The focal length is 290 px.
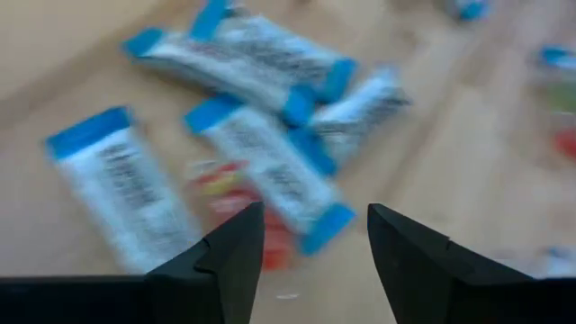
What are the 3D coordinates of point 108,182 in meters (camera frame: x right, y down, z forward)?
(-0.075, 0.007, 0.119)

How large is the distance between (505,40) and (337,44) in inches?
6.94

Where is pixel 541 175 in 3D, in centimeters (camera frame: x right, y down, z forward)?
(19.5, 0.8, 22.4)

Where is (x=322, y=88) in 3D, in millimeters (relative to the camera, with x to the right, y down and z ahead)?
(19, -44, 169)

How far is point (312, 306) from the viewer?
0.14 m

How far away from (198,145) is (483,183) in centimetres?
19.2

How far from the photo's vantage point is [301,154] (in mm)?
152

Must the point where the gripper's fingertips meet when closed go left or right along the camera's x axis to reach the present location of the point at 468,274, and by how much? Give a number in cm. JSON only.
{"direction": "right", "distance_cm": 2.6}

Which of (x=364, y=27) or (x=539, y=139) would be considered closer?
(x=364, y=27)

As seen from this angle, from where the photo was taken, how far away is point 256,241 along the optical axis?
0.09m

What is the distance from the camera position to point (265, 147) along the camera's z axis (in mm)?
147

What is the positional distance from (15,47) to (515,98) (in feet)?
1.09

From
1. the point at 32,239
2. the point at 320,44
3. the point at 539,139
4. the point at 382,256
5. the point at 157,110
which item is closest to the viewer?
the point at 382,256

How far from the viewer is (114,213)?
0.380 ft

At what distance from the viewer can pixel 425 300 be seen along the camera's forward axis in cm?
6.9

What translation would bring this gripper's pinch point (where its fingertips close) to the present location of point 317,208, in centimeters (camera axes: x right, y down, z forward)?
(0.3, 0.3, 3.8)

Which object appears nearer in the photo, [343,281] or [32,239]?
[32,239]

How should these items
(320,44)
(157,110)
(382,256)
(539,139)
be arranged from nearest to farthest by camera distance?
(382,256), (157,110), (320,44), (539,139)

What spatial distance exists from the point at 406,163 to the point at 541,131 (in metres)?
0.15

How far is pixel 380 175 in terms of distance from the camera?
6.95 inches

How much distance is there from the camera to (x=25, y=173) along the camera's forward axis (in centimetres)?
12.0

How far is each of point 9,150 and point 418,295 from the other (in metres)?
0.16

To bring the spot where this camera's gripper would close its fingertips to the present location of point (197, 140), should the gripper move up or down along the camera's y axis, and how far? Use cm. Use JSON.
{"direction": "up", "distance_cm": 3.1}

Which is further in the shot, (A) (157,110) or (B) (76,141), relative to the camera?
(A) (157,110)

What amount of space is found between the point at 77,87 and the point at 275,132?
0.10 meters

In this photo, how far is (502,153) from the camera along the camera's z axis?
0.22 meters

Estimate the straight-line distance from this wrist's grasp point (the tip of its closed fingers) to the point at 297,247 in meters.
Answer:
0.04
